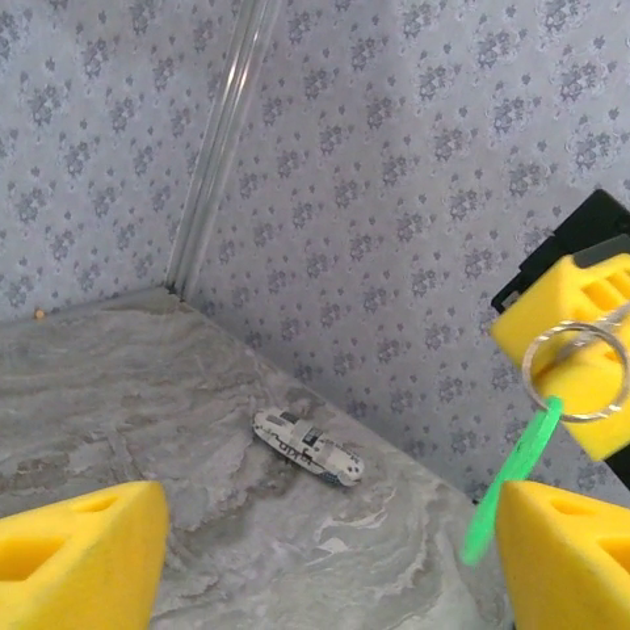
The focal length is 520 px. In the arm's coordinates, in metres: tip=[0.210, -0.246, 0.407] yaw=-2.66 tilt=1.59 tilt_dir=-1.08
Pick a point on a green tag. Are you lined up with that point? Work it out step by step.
Green tag: at (537, 433)
Going straight down, the gripper lands: below the image
Offset right in the image: about 0.049 m
Offset up in the image: about 0.031 m
Image right, in the arm's axes = (cos(yaw), sin(yaw)) = (cos(-2.66), sin(-2.66)) = (-0.886, -0.463)
Image up, in the arm's axes = (-sin(yaw), cos(yaw)) = (0.463, -0.886)
Move = offset right * image right + offset up * image up = 0.049 * (-0.886, -0.463) + 0.031 * (0.463, -0.886) = (-0.029, -0.050) m
New position = tip + move = (0.210, -0.246) + (-0.029, -0.050) = (0.181, -0.296) m
Length of the move = sqrt((-0.029)^2 + (-0.050)^2) = 0.058 m
Lined up (within 0.02 m)? 0.058 >= 0.02, so no
